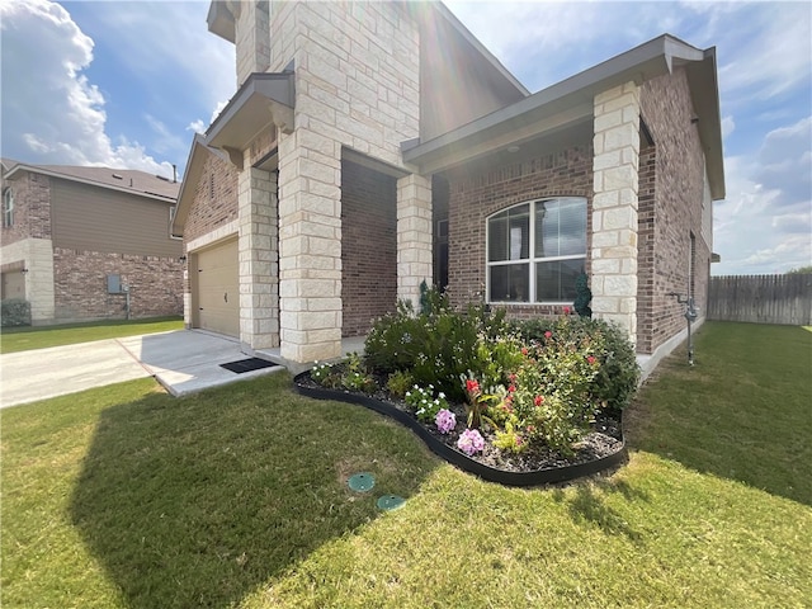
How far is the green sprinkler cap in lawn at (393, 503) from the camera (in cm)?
227.5
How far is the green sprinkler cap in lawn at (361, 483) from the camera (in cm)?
249.0
